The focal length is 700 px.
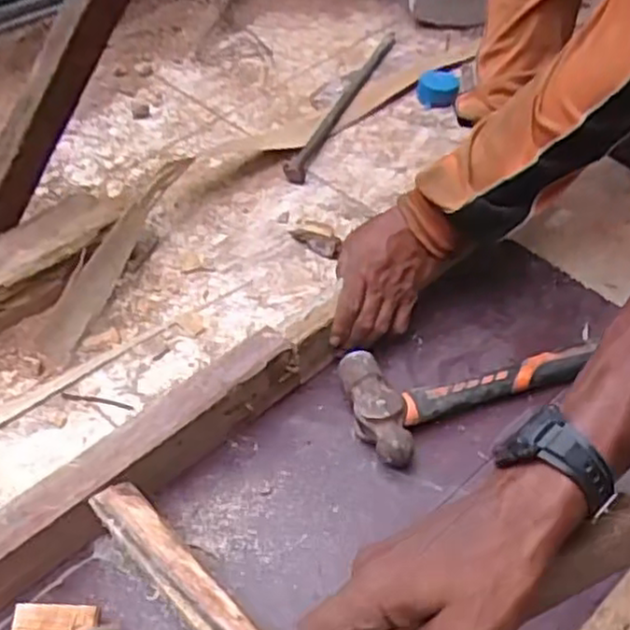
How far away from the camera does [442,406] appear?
619 mm

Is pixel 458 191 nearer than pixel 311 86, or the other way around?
pixel 458 191

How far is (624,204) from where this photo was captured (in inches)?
33.82

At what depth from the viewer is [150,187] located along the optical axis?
902 mm

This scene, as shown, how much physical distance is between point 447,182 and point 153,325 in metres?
0.33

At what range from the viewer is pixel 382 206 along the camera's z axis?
2.890 feet

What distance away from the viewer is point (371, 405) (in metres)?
0.60

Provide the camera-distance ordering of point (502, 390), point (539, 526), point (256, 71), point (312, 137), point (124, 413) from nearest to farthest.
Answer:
point (539, 526), point (502, 390), point (124, 413), point (312, 137), point (256, 71)

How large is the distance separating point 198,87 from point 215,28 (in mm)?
127

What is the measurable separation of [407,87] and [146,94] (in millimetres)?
351

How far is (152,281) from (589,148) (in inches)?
18.27

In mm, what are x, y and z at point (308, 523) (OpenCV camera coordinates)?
(-5, 177, 573)

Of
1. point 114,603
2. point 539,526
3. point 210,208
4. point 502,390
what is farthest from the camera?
point 210,208

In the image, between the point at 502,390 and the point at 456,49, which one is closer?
the point at 502,390

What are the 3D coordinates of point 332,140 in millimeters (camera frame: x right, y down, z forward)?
(28, -211, 956)

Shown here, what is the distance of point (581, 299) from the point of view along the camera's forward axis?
0.73 m

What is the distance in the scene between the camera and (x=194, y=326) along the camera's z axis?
0.76m

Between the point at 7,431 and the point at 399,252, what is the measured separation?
404 mm

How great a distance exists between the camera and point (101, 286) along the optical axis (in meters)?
0.79

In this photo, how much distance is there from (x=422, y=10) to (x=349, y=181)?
0.35 meters

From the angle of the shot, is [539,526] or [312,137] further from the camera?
[312,137]

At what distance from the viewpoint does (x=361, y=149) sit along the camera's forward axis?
3.121 ft

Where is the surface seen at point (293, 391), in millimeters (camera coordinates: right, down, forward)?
(-18, 74, 654)
